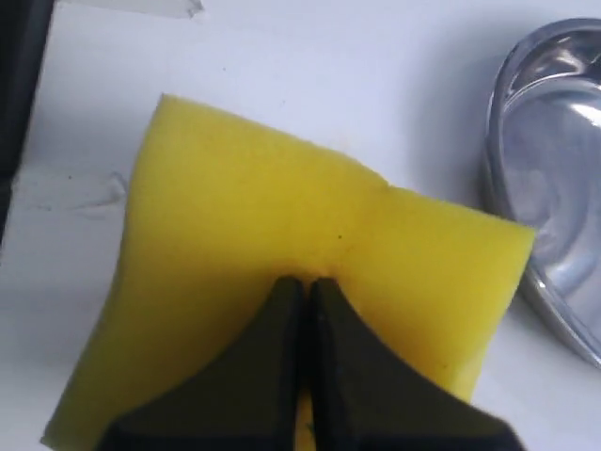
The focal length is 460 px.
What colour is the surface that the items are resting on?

White or pale grey

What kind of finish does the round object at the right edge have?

Shiny, metallic silver

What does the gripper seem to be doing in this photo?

Handling a yellow cloth or sheet

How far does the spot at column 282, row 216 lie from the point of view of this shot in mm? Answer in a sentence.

Its depth is about 126 millimeters.

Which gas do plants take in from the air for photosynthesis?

Carbon dioxide

